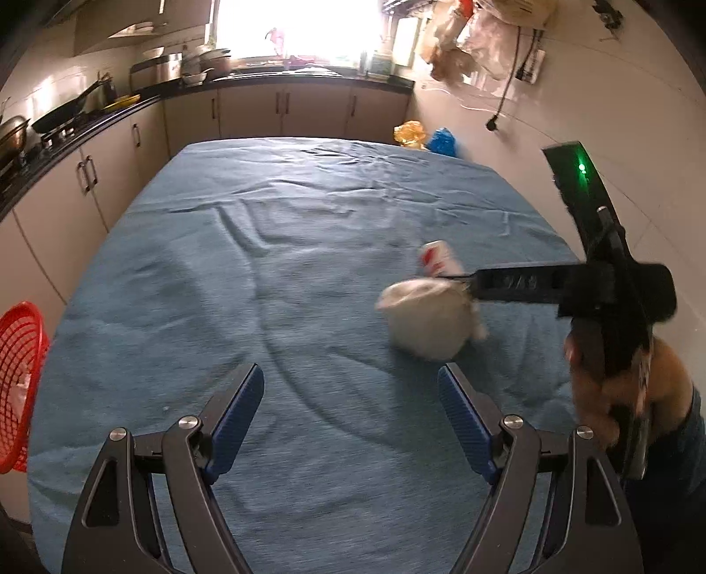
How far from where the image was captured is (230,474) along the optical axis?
0.117m

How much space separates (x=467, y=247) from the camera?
0.296 m

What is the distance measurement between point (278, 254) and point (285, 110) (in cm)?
139.9

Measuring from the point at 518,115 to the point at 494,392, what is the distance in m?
0.779

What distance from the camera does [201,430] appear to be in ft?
0.220

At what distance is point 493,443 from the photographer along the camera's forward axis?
0.064 metres

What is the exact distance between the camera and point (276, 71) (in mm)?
1288

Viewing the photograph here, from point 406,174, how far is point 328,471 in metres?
0.421

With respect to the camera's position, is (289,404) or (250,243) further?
(250,243)

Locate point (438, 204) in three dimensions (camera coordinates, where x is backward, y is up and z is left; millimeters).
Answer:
(-354, 126, -123)

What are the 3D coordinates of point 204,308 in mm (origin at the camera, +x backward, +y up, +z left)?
(-188, -12, 114)

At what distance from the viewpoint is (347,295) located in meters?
0.219

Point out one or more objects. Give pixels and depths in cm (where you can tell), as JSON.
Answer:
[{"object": "orange bag", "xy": [411, 132], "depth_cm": 87.9}, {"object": "bottle", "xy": [437, 258], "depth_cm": 22.8}, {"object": "blue cloth", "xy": [265, 265], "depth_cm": 22.8}, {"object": "red mesh basket", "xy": [18, 384]}, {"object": "blue bag", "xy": [441, 139], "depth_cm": 83.9}, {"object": "crumpled white wad", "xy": [426, 320], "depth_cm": 16.8}]

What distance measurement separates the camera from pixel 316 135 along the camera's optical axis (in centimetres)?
134.8

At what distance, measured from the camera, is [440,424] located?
0.155 metres

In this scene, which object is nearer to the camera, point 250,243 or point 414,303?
point 414,303

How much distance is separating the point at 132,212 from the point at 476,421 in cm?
39.8

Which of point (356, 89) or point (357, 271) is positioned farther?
point (356, 89)
